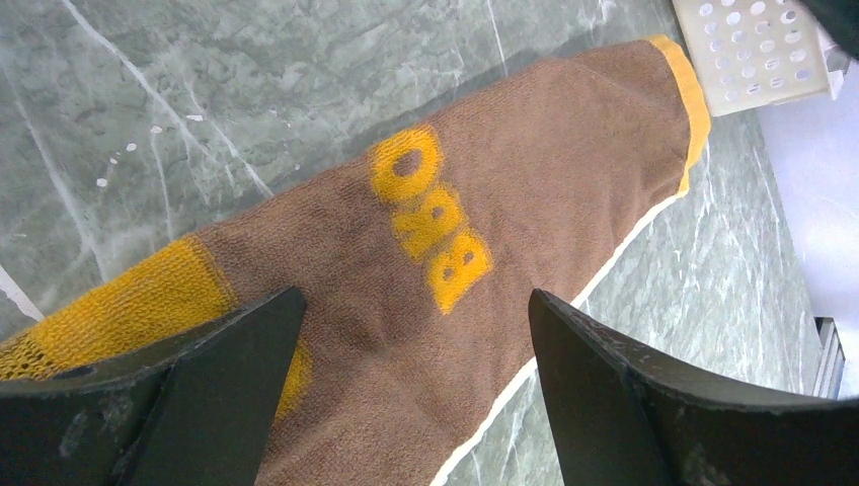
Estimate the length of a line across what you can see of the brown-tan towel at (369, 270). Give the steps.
Real size ≈ 12.3 cm
Opposite edges: (322, 174), (456, 447)
Size in pixels = √((456 - 322)² + (447 - 174)²) = 304 px
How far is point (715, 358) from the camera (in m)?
0.364
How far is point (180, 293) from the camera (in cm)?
12.4
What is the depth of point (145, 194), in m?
0.130
